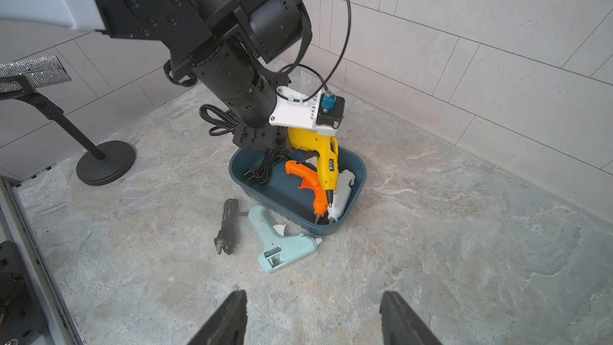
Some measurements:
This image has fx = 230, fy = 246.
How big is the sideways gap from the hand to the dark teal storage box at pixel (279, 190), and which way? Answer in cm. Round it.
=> left 7 cm
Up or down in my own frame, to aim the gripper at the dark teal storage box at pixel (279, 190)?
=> down
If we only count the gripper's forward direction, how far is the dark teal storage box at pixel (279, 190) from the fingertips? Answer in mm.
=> about 349 mm
